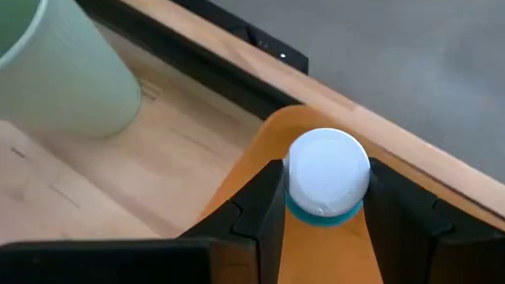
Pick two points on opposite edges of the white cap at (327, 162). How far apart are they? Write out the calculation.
True size ≈ 3.1 cm
Edge pixels: (327, 128), (327, 226)
Size in pixels = 226 - 128 = 98 px
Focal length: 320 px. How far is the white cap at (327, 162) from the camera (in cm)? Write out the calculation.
Depth = focal length × true size / size in pixels = 320 × 3.1 / 98 = 10.1 cm
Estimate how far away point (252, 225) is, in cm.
6.3
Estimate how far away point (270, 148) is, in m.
0.160
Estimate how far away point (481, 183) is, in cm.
19.9
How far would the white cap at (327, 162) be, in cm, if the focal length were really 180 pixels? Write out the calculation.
Depth = focal length × true size / size in pixels = 180 × 3.1 / 98 = 5.7 cm
